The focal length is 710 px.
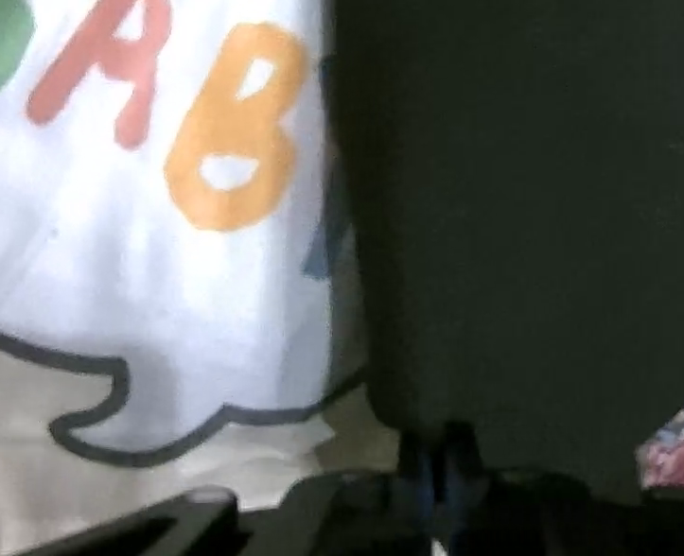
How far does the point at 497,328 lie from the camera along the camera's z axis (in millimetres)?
183

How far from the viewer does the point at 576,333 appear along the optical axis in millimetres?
197

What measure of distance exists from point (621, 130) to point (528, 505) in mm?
137

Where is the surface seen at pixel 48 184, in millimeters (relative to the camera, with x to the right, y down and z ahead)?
(-67, -20, 148)

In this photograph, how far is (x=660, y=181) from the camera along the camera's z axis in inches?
8.07

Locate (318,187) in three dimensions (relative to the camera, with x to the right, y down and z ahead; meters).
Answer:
(-0.006, -0.023, 0.179)

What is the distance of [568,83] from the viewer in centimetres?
18.6

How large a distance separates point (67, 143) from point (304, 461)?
0.101 meters

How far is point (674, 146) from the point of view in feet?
0.677

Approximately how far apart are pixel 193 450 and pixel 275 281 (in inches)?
1.87

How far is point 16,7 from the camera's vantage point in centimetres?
14.0

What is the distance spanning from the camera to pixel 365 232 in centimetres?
17.9

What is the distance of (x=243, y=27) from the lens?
167 millimetres

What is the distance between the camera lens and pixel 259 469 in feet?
0.587

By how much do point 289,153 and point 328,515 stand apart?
103mm

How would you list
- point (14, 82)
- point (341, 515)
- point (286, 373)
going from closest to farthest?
point (341, 515) → point (14, 82) → point (286, 373)

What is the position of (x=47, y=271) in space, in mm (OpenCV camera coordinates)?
(-67, -1, 149)

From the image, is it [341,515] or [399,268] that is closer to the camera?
[341,515]

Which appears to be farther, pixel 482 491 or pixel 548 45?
pixel 548 45

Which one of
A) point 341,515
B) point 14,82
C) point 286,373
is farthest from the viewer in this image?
point 286,373

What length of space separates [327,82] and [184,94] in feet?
0.124

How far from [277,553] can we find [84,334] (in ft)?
0.301

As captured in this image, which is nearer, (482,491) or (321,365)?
(482,491)
